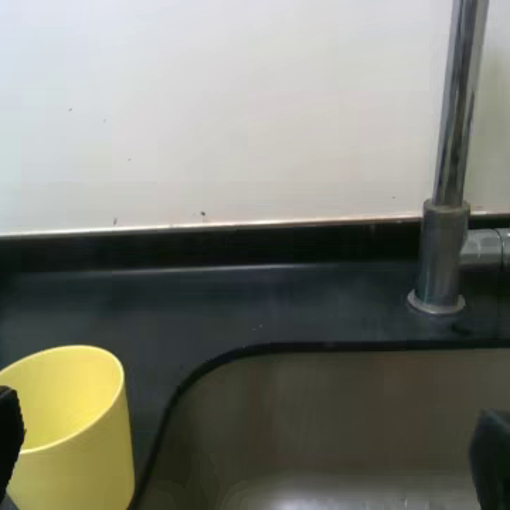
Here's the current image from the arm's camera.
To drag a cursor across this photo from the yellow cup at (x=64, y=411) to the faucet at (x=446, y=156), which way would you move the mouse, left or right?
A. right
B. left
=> A
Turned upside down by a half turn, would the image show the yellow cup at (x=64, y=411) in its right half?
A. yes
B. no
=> A
